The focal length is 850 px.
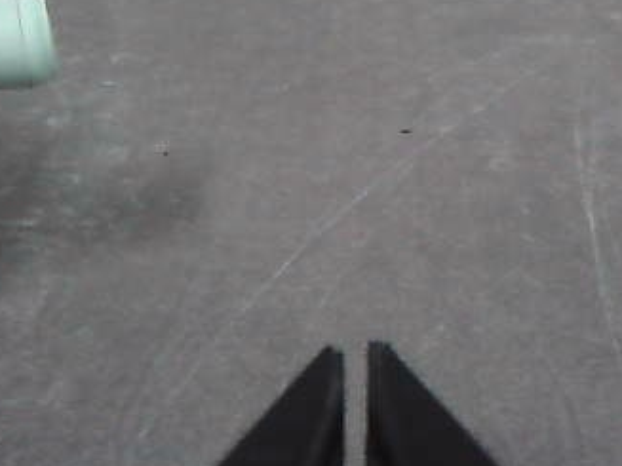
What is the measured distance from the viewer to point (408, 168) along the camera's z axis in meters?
0.422

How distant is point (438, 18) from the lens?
59.0cm

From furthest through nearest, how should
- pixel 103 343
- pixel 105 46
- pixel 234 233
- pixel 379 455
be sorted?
pixel 105 46, pixel 234 233, pixel 103 343, pixel 379 455

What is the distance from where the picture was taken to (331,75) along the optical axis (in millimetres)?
510

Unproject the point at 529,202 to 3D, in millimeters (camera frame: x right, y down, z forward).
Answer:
(102, -14, 397)

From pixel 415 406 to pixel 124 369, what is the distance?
8.66 inches

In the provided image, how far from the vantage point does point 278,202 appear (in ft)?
1.294

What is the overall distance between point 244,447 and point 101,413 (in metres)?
0.208

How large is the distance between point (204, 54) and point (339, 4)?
0.416 feet

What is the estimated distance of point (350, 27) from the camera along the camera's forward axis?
0.573 metres

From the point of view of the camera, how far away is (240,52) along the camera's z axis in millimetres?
535

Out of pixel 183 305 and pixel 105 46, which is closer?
pixel 183 305

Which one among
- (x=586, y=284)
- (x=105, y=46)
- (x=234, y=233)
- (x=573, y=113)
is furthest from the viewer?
(x=105, y=46)

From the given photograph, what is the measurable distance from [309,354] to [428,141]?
172 mm

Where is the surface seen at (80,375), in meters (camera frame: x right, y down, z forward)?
(-0.079, 0.049, 0.304)

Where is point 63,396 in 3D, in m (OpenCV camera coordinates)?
(-0.082, 0.054, 0.296)

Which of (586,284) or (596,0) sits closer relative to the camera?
(586,284)

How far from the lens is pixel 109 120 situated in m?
0.457

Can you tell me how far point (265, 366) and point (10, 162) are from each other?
0.189 meters

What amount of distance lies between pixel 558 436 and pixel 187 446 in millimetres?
119

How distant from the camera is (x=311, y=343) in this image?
12.49 inches

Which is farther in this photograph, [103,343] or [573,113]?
[573,113]

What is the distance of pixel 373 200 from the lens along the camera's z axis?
397 millimetres
